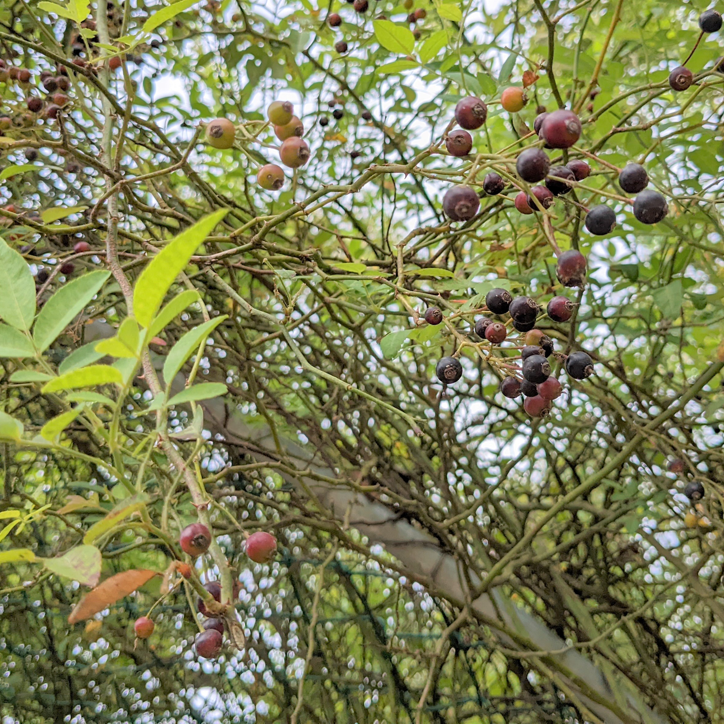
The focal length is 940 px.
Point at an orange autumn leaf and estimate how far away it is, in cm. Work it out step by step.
Position in the image: (110, 592)
Endpoints: (68, 618), (156, 570)
Span in pixels = √((156 − 68)² + (618 − 570)²) = 100 px
Real span ≈ 2.4 cm
Distance from the camera = focal length × real span ÷ span in pixels = 940 × 2.4 ÷ 100 = 22.6 cm
